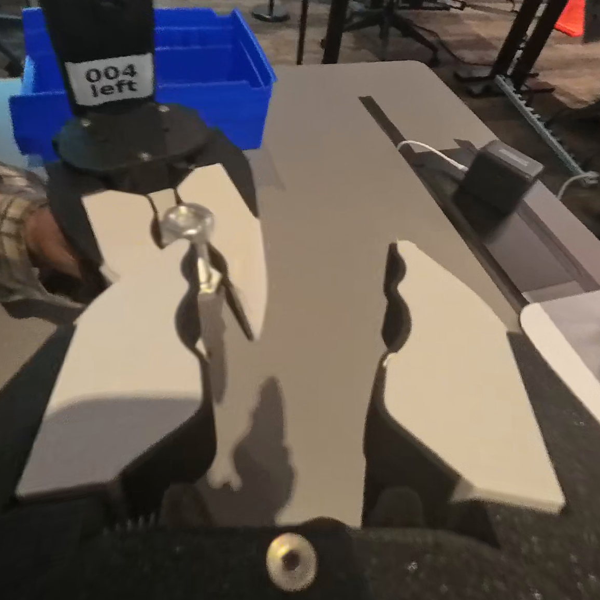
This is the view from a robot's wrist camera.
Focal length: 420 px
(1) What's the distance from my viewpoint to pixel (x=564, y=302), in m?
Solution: Roughly 0.456 meters
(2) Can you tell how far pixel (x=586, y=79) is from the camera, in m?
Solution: Roughly 2.561 meters
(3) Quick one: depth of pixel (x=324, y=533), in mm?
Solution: Roughly 57 millimeters
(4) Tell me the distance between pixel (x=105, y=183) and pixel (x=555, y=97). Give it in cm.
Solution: Roughly 291.7 centimeters
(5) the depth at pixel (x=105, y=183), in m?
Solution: Roughly 0.196 meters
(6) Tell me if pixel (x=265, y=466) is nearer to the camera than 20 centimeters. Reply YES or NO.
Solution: NO
